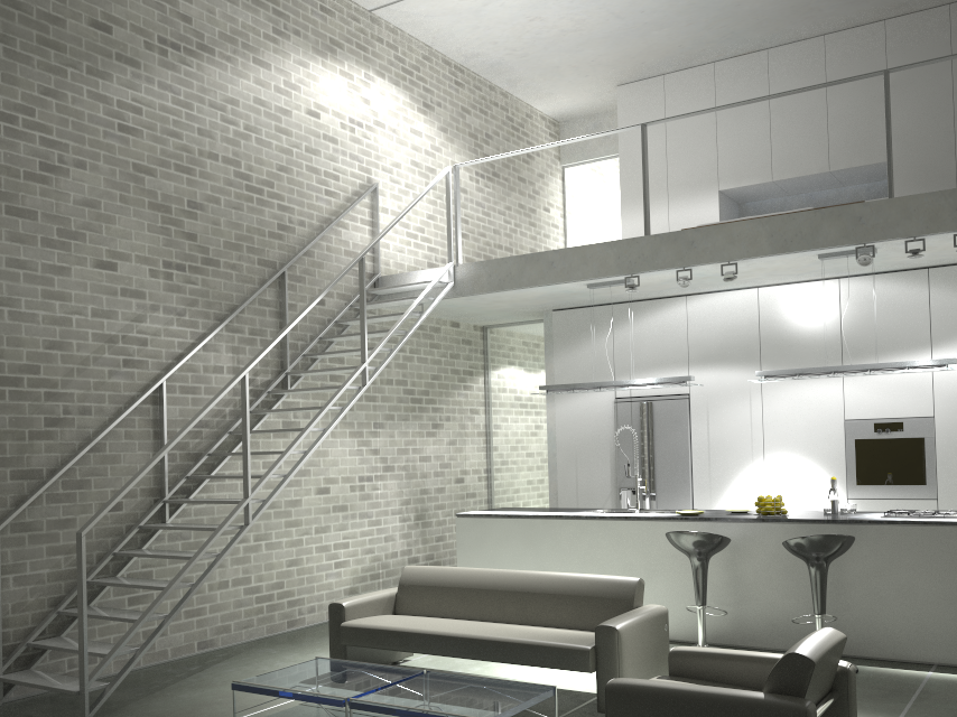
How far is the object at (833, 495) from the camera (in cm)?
764.5
